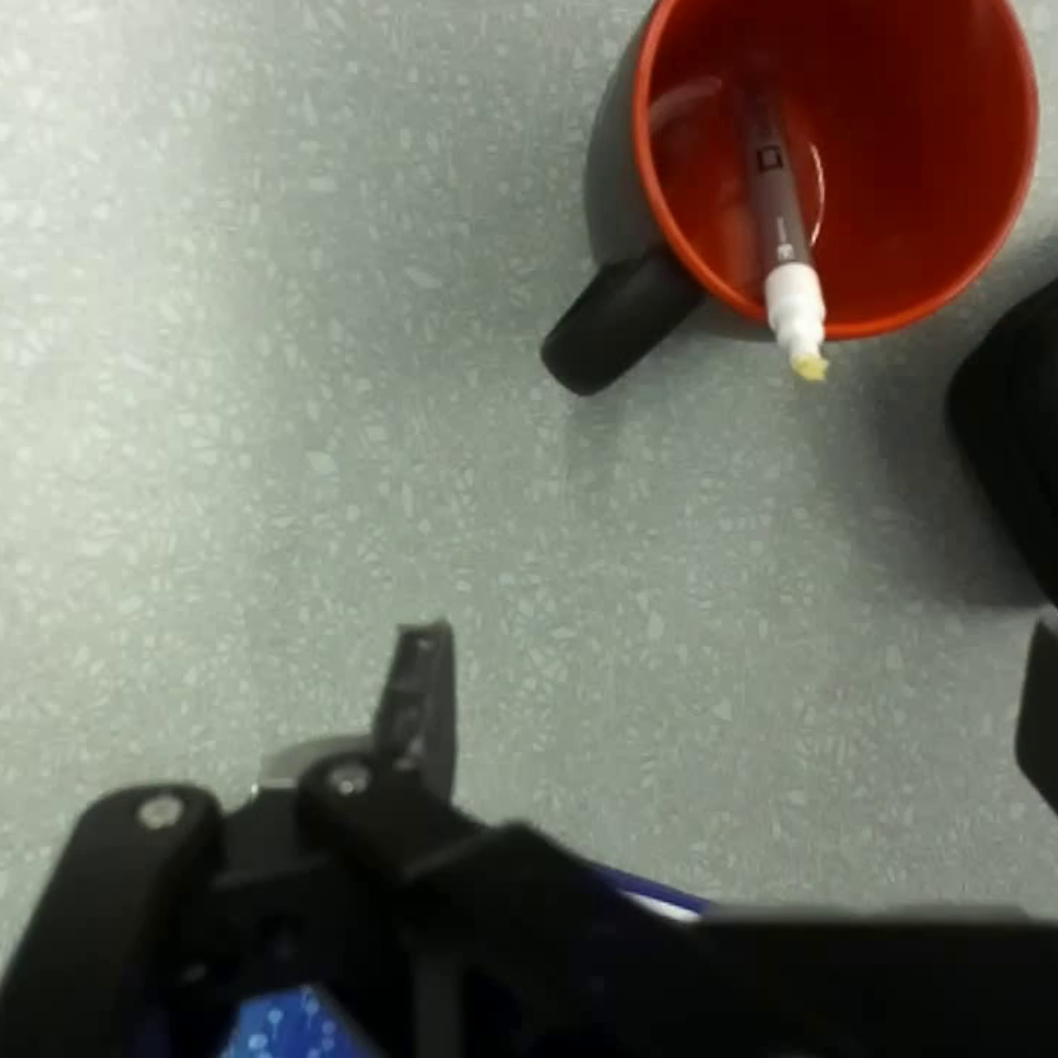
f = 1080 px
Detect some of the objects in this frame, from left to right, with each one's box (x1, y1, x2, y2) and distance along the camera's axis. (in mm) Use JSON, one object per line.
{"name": "red mug", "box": [542, 0, 1037, 394], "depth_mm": 260}
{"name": "white tipped marker", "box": [742, 90, 829, 382], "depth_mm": 210}

